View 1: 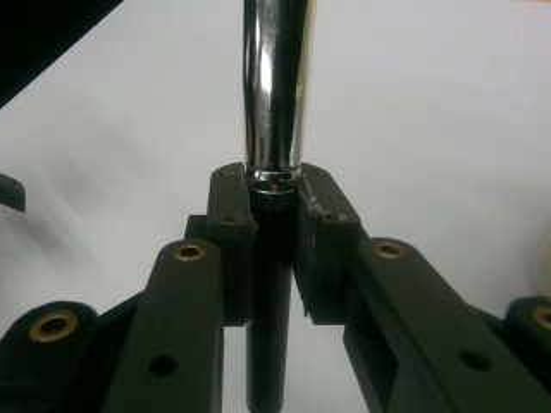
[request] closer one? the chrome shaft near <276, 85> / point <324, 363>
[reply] chrome shaft near <276, 85>
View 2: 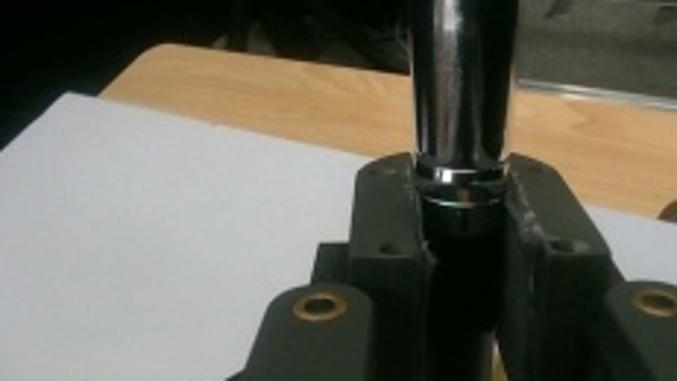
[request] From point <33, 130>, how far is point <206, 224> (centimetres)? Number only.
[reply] 26.0
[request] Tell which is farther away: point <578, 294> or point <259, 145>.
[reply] point <259, 145>
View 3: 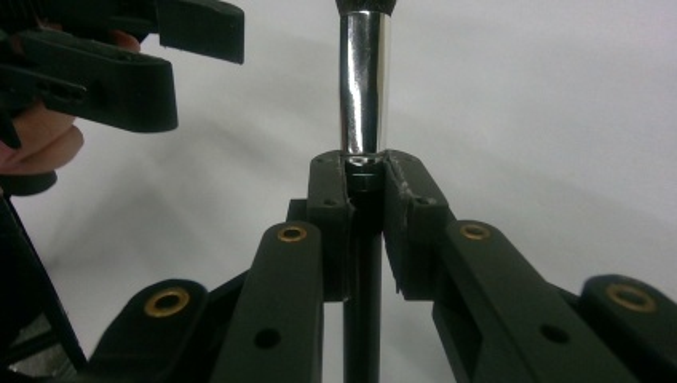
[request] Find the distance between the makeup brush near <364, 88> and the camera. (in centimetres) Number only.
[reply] 8.3
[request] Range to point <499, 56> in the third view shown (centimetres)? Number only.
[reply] 18.6
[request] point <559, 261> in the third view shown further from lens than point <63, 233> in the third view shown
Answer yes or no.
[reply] No
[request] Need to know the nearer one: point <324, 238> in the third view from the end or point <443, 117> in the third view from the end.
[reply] point <324, 238> in the third view from the end
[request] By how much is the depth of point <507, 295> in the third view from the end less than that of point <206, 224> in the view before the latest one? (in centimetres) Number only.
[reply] 25.7
